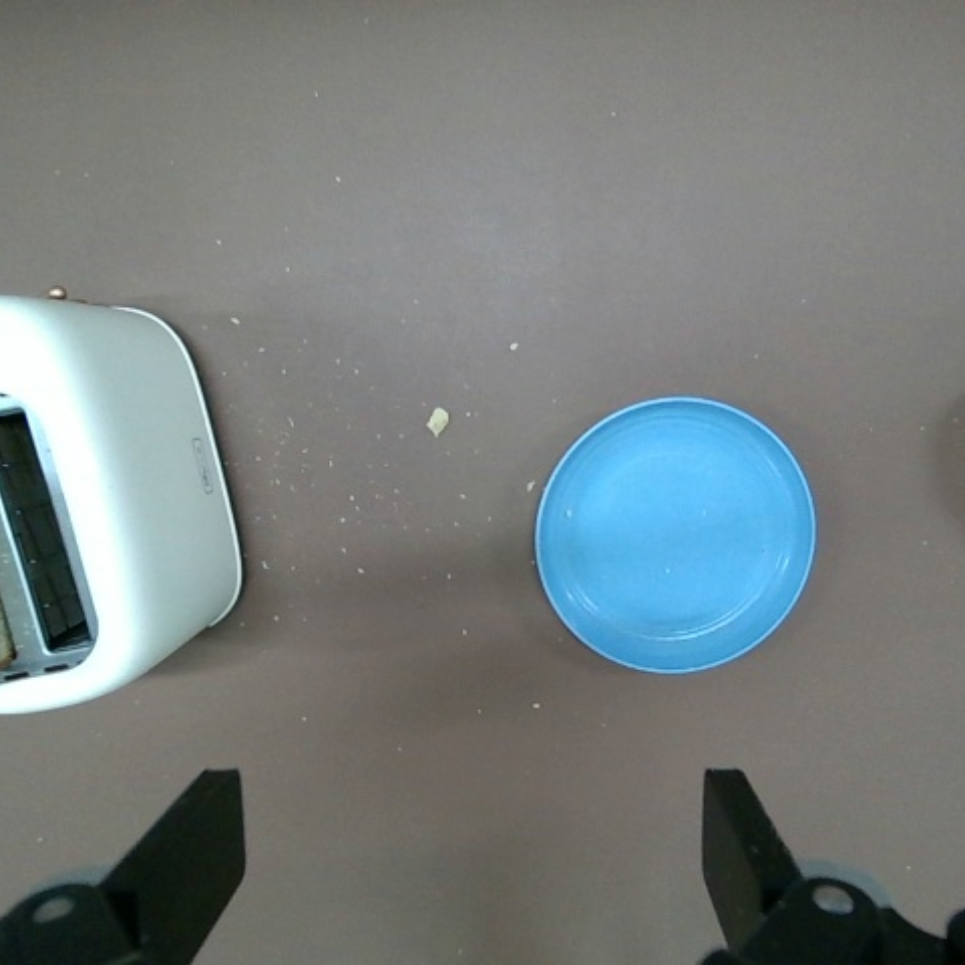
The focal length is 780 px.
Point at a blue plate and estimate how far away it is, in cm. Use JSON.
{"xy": [676, 531], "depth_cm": 56.6}
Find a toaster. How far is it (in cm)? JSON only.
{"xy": [65, 403], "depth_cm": 39.3}
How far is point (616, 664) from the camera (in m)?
0.586
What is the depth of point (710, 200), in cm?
53.9
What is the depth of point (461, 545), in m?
0.571
